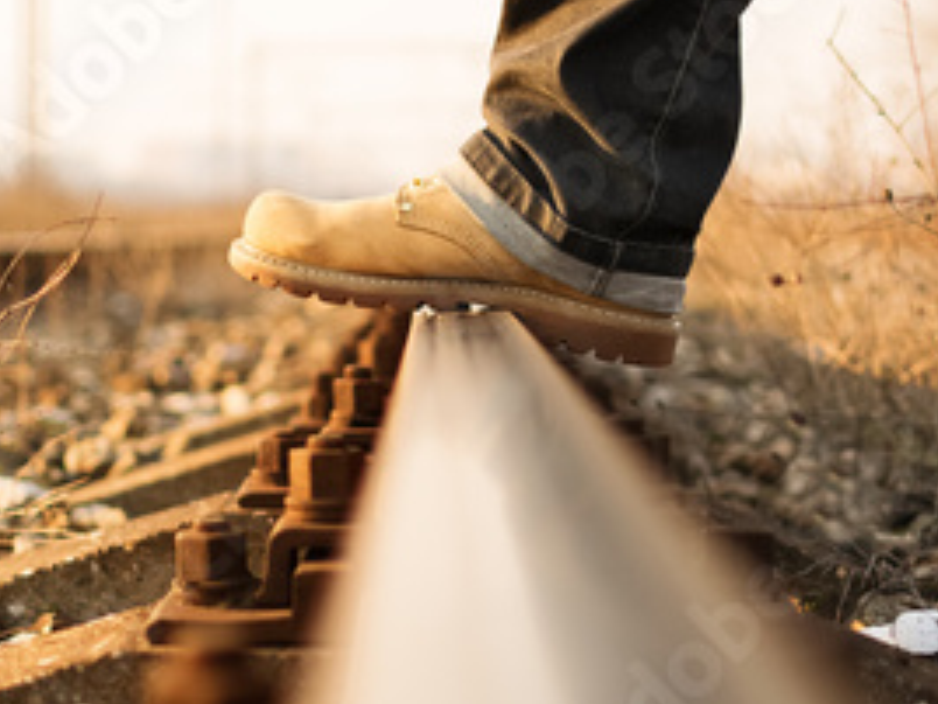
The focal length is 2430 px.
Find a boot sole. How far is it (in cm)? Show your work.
Pixel: (502, 295)
Edge pixels: (232, 260), (677, 341)
Span in the image = √((677 − 232)² + (341 − 260)²) = 452 px
Physical span ≈ 29.2 cm
Distance = focal length × physical span / span in the image = 2430 × 29.2 / 452 = 157.0 cm
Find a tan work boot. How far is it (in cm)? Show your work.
Pixel: (432, 267)
Edge pixels: (246, 218), (677, 334)
Span in the image = √((677 − 246)² + (334 − 218)²) = 446 px
Physical span ≈ 29.3 cm
Distance = focal length × physical span / span in the image = 2430 × 29.3 / 446 = 159.6 cm
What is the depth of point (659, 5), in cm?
148.2
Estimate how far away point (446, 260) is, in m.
1.58
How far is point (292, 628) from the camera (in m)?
1.29
